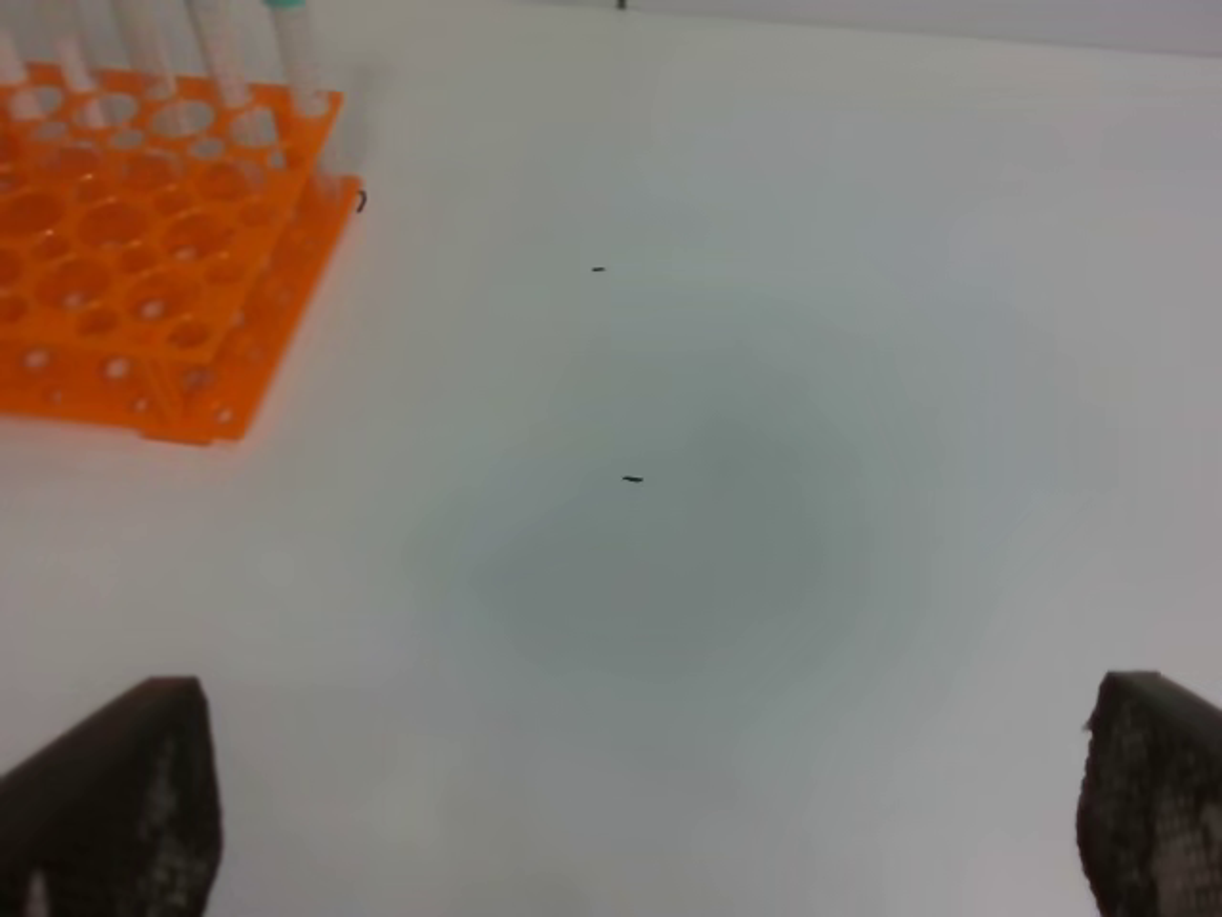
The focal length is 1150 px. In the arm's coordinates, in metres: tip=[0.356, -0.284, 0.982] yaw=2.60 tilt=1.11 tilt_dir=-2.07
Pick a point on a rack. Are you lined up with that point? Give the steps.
Rack: pixel (136, 251)
Spot straight below the gripper: below the image
Error right in the image ≈ -0.216 m
Error up in the image ≈ 0.337 m
Image right, in the arm's axes = (cos(yaw), sin(yaw)) = (cos(2.60), sin(2.60)) = (-0.857, 0.516)
Image up, in the arm's axes = (-sin(yaw), cos(yaw)) = (-0.516, -0.857)
Move = error right · image right + error up · image up = -0.216 · (-0.857, 0.516) + 0.337 · (-0.516, -0.857) = (0.011, -0.400) m
Target = tip + move = (0.356, -0.284) + (0.011, -0.400) = (0.367, -0.684) m
Distance to move = √(0.011² + (-0.400)²) = 0.400 m
Lined up (within 0.02 m)? 0.400 ≥ 0.02, so no
